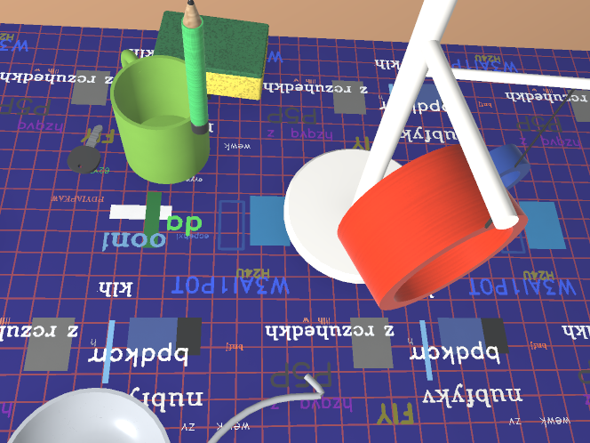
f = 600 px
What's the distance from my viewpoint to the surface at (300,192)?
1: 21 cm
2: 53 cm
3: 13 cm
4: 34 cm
2

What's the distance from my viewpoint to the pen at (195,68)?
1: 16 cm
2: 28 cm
2

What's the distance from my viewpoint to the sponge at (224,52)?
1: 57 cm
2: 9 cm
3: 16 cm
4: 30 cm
1

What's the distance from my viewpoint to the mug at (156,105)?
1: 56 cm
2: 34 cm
1

